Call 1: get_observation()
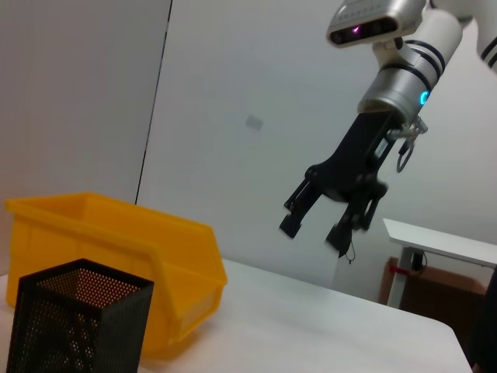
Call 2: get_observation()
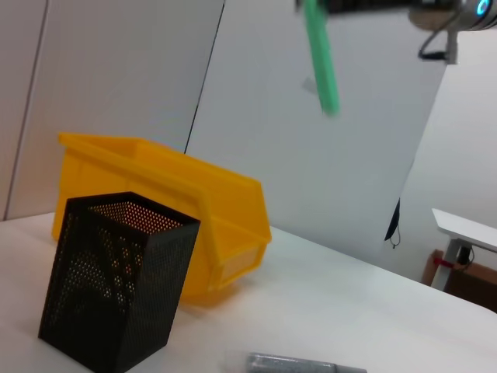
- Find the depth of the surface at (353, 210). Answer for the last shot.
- 0.843 meters, roughly.
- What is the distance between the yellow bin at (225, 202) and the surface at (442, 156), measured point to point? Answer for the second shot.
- approx 2.303 meters
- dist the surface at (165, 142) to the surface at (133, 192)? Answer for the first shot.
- I'd say 0.114 meters.
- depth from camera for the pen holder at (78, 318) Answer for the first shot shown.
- Around 0.328 meters.
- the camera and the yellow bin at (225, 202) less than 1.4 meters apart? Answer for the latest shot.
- yes
